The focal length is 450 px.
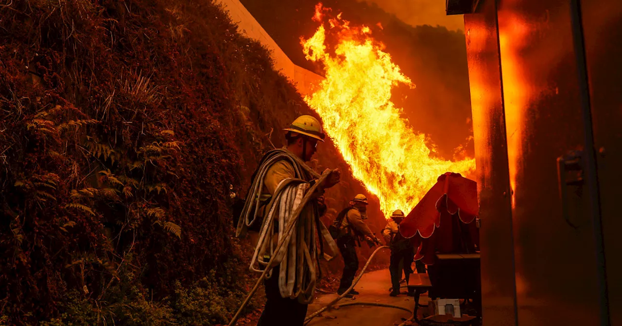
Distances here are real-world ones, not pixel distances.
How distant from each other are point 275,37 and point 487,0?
38033 millimetres

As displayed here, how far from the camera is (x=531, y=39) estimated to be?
2.07 m

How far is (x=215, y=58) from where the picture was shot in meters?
10.7

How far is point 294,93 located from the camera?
786 inches

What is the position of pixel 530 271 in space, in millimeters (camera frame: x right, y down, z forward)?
(1045, 516, 2143)

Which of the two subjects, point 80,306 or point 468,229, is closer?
point 80,306

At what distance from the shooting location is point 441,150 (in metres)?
53.2

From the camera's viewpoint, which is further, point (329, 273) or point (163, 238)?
point (329, 273)

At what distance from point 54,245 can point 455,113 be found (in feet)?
185

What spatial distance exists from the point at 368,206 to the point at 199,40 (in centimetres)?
1452

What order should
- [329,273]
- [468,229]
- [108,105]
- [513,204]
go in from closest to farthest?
[513,204], [108,105], [468,229], [329,273]

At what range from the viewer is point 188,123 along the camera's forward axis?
8.33m

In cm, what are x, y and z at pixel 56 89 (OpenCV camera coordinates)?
(-329, -94, 582)

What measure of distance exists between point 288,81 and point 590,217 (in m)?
19.8

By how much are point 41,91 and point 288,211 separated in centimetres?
352

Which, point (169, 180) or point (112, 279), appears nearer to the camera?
point (112, 279)

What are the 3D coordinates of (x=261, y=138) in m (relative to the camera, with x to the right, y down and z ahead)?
(-1.43, -0.71, 12.99)

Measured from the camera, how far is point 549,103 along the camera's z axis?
73.5 inches

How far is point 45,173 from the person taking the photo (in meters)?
5.05

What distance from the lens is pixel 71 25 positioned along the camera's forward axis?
20.7 ft

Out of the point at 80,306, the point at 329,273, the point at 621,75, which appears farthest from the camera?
the point at 329,273

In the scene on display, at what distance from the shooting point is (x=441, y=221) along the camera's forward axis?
8742 mm

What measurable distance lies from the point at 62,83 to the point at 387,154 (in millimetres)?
24155
